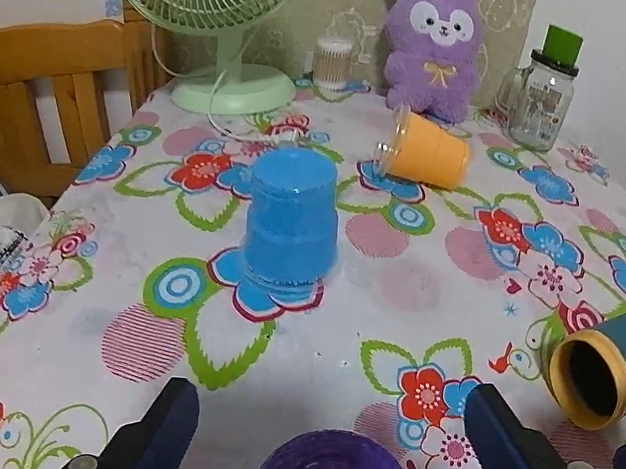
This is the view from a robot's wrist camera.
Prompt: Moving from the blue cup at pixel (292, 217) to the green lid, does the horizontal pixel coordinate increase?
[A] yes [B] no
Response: [A] yes

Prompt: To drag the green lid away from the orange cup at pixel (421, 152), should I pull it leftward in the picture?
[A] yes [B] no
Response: [B] no

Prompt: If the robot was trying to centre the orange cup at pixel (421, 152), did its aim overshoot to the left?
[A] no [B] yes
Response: [B] yes

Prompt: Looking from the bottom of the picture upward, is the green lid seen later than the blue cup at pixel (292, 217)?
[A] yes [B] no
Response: [A] yes

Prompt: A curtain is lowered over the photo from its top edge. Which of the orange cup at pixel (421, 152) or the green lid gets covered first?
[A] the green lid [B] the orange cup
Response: [A] the green lid

